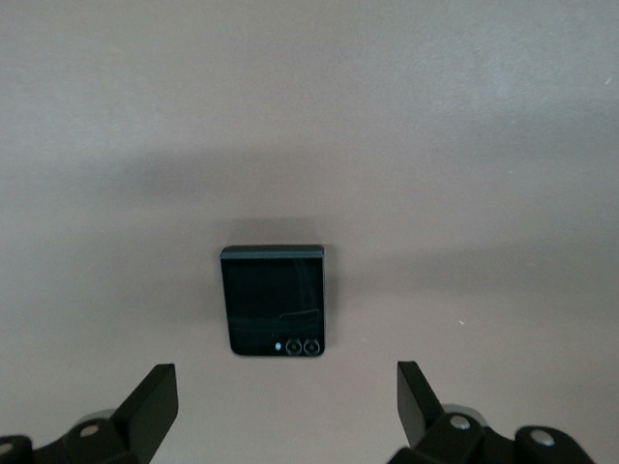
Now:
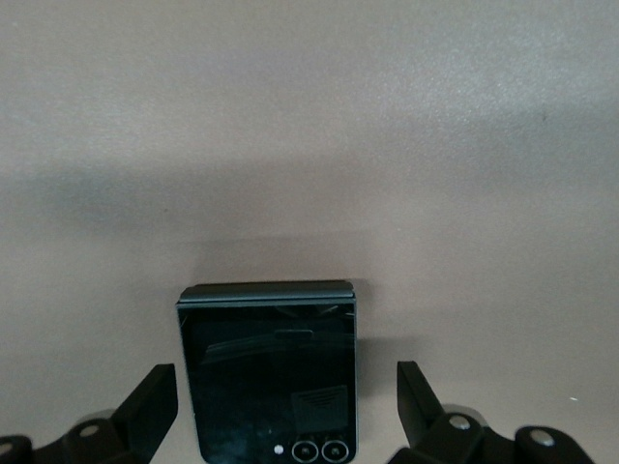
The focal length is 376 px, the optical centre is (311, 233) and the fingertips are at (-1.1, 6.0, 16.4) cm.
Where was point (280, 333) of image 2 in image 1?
[280, 274]
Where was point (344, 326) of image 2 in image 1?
[317, 271]
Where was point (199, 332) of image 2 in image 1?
[233, 272]
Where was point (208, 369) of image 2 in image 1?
[237, 295]
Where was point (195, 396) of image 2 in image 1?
[229, 312]
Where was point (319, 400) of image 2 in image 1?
[302, 317]
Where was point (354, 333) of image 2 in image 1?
[323, 275]
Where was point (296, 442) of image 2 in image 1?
[288, 341]
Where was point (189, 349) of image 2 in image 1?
[226, 283]
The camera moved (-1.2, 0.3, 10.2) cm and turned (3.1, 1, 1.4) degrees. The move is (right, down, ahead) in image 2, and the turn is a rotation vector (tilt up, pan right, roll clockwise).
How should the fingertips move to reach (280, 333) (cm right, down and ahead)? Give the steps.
Same point in image 1: (280, 274)
Lens distortion: small
Corrected for the turn = (280, 274) rotated by (-3.1, -1, -1.4) degrees = (274, 296)
Parallax in y = 296 - 333 = -37 px
Pixels from centre = 296 - 233 = 63 px
Depth = (focal length * move down - pixels from centre * move ahead) / parallax = (376 * 0.3 - 63 * 10.2) / (-37) = (112.8 - 642.6) / (-37) = -529.8 / (-37) = 14.3 cm
Right of the camera = (x - centre x) * depth / focal length = (280 - 311) * 14.3 / 376 = -1.2 cm
Down from the camera = (y - centre y) * depth / focal length = (333 - 233) * 14.3 / 376 = 3.8 cm
From the fingertips = (right, down, depth) - fingertips = (-1.2, 3.8, 14.3) - (-1.1, 6.0, 16.4) = (-0.1, -2.2, -2.1) cm
Would the fingertips close on that exact spot? no
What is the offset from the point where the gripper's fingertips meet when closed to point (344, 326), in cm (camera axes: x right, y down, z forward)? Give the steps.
Same point in image 1: (317, 271)
Lens distortion: small
Corrected for the turn = (317, 271) rotated by (-3.1, -1, -1.4) degrees = (312, 292)
Parallax in y = 292 - 326 = -34 px
Pixels from centre = 292 - 233 = 59 px
Depth = (focal length * move down - pixels from centre * move ahead) / parallax = (376 * 0.3 - 59 * 10.2) / (-34) = (112.8 - 601.8) / (-34) = -489 / (-34) = 14.4 cm
Right of the camera = (x - centre x) * depth / focal length = (344 - 311) * 14.4 / 376 = 1.3 cm
Down from the camera = (y - centre y) * depth / focal length = (326 - 233) * 14.4 / 376 = 3.6 cm
From the fingertips = (right, down, depth) - fingertips = (1.3, 3.6, 14.4) - (-1.1, 6.0, 16.4) = (2.4, -2.4, -2.0) cm
Would the fingertips close on that exact spot? no
